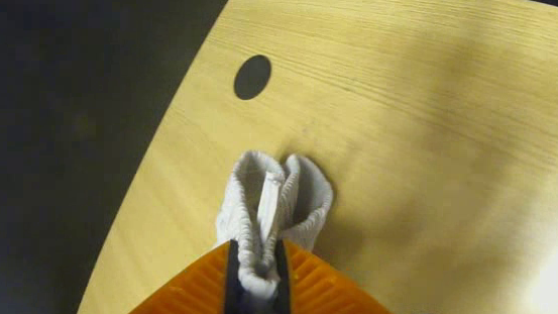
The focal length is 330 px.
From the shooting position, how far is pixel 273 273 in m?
0.118

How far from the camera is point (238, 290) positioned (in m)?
0.103

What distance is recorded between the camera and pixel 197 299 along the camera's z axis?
93 millimetres

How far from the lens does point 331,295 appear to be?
0.321 feet
